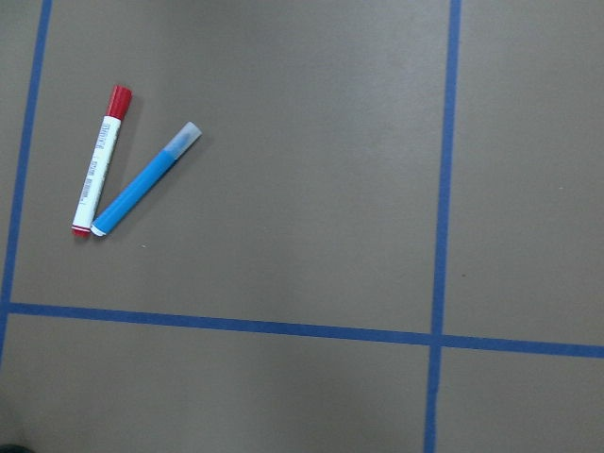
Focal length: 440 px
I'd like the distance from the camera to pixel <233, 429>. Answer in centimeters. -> Around 37.8 cm.
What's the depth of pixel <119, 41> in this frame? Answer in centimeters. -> Around 42.4 cm.
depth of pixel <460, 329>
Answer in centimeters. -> Around 37.6 cm.
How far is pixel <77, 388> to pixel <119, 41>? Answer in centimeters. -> Around 32.9 cm.
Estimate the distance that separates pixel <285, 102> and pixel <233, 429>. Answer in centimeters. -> Around 29.8 cm.
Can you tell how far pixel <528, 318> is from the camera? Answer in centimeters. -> Around 37.4 cm.
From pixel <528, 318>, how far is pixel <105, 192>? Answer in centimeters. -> Around 39.6 cm.
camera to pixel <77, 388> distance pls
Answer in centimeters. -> Around 39.0 cm.
